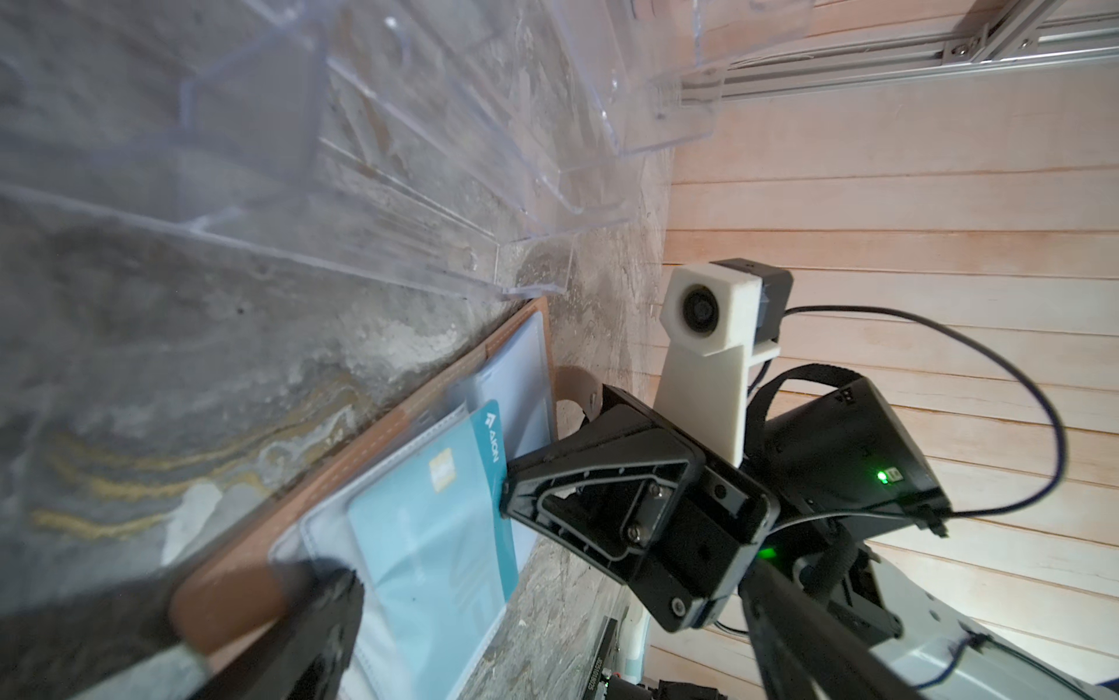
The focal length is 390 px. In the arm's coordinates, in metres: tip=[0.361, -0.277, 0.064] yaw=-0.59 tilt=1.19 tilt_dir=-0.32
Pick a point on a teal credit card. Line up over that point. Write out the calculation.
Teal credit card: at (433, 533)
Where the gripper would land: (410, 535)
Offset right in the image ≈ 0.009 m
Offset up in the image ≈ -0.005 m
Image right, in the arm's axes = (cos(yaw), sin(yaw)) = (cos(-0.59), sin(-0.59)) = (0.831, -0.556)
Image up, in the arm's axes = (-sin(yaw), cos(yaw)) = (0.556, 0.831)
Move = offset right * image right + offset up * image up = 0.009 * (0.831, -0.556) + (-0.005) * (0.556, 0.831) = (0.005, -0.009) m
Goal = tip + move = (0.361, -0.277) + (0.005, -0.009) = (0.366, -0.286) m
Length of the move = sqrt(0.005^2 + (-0.009)^2) = 0.010 m
Lined up to begin with (within 0.02 m)? 0.010 < 0.02, so yes
